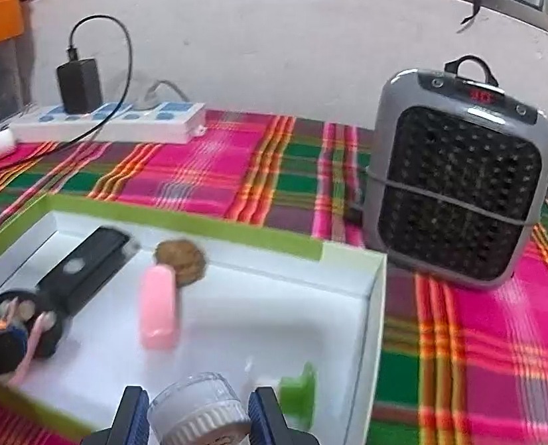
Given pixel (448, 171) and pixel (27, 115), return the one closer to the camera.

Pixel (448, 171), by the look of it.

Work out how far pixel (40, 268) is from the camera's viewpoint.

I'd say 24.6 cm.

how far between pixel (543, 347) and pixel (40, 268)

About 35.0 cm.

